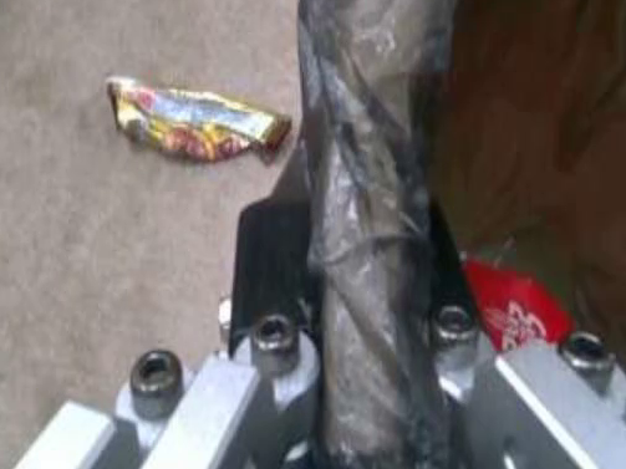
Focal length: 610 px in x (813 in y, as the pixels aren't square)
- the yellow wrapper at [200, 126] len: 19.1 centimetres
